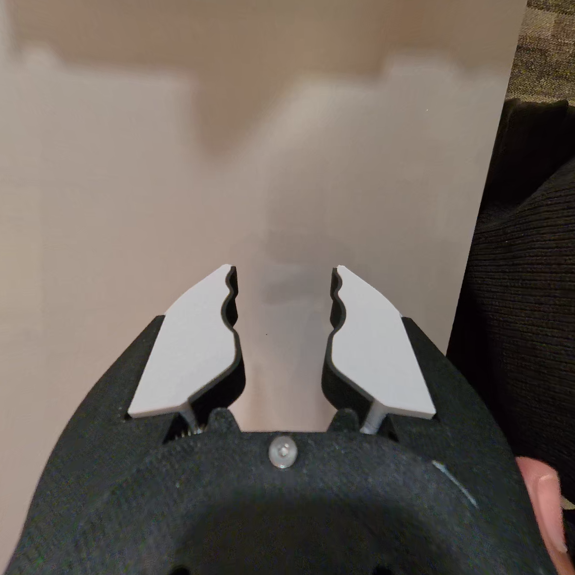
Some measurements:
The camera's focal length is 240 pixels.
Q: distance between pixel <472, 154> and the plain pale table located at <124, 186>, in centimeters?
around 29.2 cm
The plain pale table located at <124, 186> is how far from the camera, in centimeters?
around 20.2 cm
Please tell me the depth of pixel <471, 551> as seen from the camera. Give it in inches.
around 1.5 in
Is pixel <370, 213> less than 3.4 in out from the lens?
no
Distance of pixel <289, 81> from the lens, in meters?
around 0.192 m
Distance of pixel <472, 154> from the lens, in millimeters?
around 201 mm
